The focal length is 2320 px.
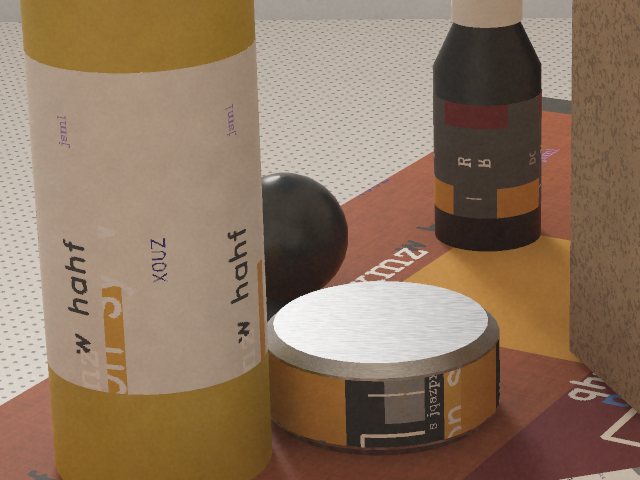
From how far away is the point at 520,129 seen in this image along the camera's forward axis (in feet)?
3.205

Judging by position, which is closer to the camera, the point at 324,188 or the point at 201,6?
the point at 201,6

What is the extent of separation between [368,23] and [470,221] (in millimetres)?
3499

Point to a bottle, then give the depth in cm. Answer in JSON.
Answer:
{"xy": [487, 130], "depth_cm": 97.3}

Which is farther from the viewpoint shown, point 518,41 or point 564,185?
point 564,185

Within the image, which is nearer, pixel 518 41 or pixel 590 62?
pixel 590 62

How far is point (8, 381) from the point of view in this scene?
114.10 inches

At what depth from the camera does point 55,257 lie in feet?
2.499

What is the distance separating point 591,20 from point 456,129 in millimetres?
166

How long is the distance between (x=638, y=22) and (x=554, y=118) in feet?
1.263

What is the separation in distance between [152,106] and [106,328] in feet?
0.257

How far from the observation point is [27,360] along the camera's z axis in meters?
2.959

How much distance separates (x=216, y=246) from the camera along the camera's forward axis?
75.4 centimetres

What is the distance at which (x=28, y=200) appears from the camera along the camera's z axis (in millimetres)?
3545

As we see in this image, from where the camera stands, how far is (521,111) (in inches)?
38.36

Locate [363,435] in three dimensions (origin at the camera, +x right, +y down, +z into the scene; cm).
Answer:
(1.5, 6.8, 80.0)

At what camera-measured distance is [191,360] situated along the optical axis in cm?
76.2

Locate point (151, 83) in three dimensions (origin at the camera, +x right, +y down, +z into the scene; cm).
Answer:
(-5.3, -4.9, 72.7)
